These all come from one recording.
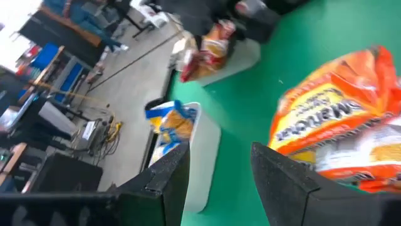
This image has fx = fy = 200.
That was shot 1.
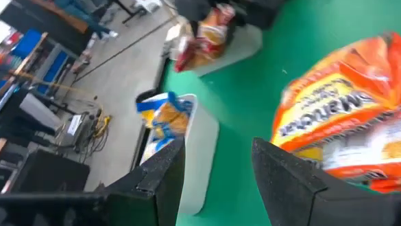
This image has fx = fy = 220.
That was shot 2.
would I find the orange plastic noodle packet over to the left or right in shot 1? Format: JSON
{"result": "right"}
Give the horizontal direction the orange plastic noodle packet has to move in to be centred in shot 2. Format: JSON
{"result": "left"}
